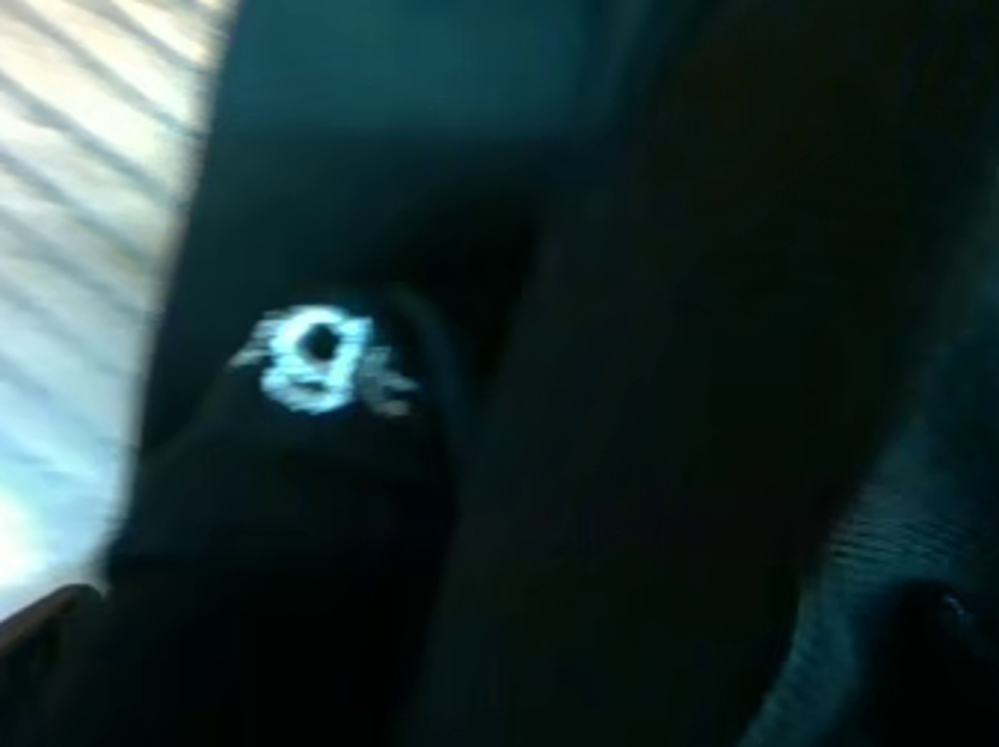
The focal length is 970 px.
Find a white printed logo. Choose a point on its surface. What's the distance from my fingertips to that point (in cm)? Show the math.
Where the fingertips would meet: at (511, 642), depth: about 9.5 cm
White printed logo: at (327, 369), depth: about 10.2 cm
Ahead = object depth - fingertip depth = 10.2 - 9.5 = 0.7 cm
Right of the fingertips: about -2.0 cm
Down from the fingertips: about -2.6 cm
Total distance = sqrt(ahead^2 + right^2 + down^2) = sqrt(0.7^2 + (-2.0)^2 + (-2.6)^2) = 3.4 cm
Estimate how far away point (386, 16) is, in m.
0.12
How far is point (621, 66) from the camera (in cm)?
12.4
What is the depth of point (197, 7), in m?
0.12
